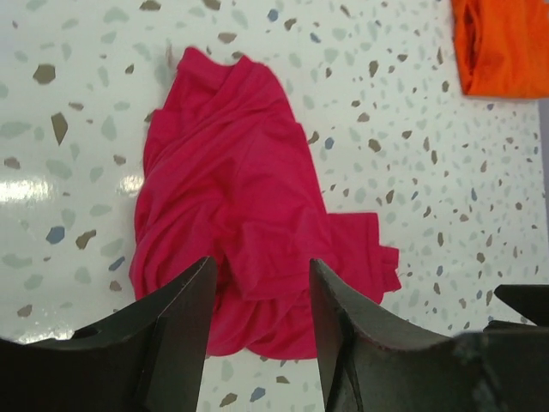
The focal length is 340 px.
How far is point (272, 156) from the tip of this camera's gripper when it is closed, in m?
0.20

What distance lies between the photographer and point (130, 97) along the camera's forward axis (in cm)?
30.6

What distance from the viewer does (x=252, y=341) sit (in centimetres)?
31.8

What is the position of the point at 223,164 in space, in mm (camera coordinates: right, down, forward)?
(-51, -40, 299)

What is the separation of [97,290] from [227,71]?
9.45 inches

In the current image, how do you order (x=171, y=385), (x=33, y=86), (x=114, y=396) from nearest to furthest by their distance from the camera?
(x=114, y=396) → (x=171, y=385) → (x=33, y=86)

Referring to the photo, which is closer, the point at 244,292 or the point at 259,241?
the point at 244,292

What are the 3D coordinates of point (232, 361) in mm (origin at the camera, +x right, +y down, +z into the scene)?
(-49, 157, 342)

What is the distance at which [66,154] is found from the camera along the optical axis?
0.28 m

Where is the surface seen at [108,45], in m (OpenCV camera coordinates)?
(-0.155, -0.148, 0.299)

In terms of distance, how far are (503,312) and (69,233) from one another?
2.070 feet

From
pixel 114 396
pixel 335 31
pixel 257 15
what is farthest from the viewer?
pixel 335 31

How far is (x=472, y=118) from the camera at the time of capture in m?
0.53

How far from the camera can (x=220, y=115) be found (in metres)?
0.32

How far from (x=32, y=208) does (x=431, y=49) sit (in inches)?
21.01

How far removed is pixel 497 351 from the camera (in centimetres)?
3.3

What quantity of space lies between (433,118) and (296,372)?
393 mm

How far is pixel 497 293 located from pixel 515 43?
16.42 inches

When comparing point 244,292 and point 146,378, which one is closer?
point 146,378

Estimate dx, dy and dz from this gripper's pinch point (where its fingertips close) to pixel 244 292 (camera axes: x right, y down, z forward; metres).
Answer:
(-0.022, 0.046, 0.136)

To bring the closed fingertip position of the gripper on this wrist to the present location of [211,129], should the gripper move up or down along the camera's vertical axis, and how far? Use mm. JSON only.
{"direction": "up", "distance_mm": 97}

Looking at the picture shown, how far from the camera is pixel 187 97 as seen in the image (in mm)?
316

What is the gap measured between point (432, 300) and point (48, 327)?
1.502ft

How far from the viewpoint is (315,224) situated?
1.206ft

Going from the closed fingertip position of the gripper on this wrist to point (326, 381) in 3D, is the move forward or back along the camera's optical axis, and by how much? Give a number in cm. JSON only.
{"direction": "back", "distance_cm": 5.0}

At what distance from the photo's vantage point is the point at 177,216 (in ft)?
0.91

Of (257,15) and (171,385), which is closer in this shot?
(171,385)
